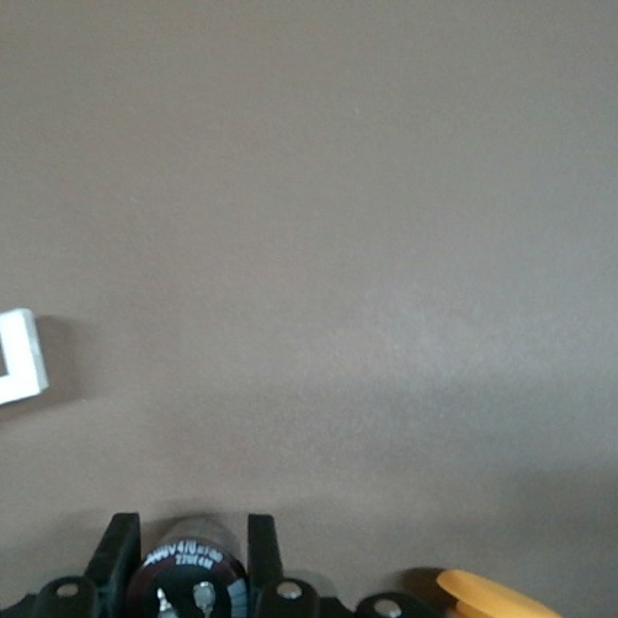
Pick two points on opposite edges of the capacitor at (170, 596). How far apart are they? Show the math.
Real span ≈ 2.7 cm
Edges: (127, 596), (247, 596)
Span in pixels = 247 - 127 = 120 px
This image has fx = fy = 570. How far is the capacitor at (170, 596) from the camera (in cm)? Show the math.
Depth = focal length · real span / span in pixels = 570 · 2.7 / 120 = 12.8 cm
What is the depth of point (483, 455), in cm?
19.1
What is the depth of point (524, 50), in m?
0.213
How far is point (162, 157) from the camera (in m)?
0.192
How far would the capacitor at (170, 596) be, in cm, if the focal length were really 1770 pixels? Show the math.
Depth = focal length · real span / span in pixels = 1770 · 2.7 / 120 = 39.8 cm
